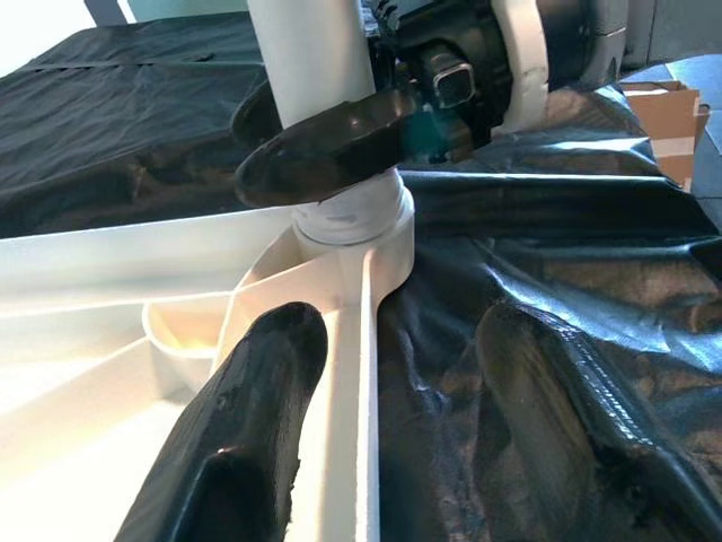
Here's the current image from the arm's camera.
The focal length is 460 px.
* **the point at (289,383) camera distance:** 77 mm
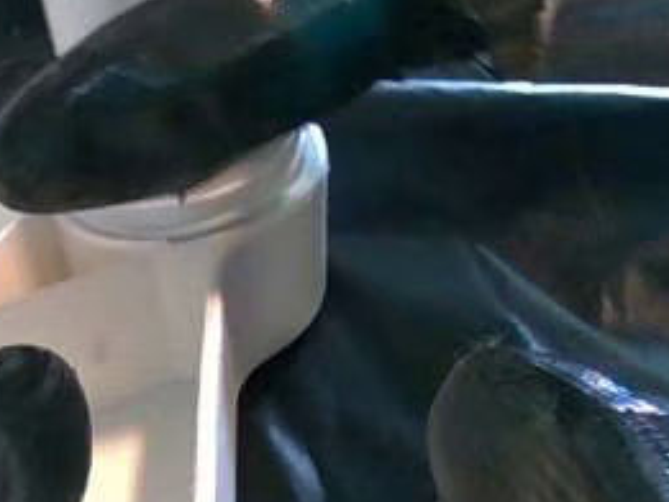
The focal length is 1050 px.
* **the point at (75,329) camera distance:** 162 mm
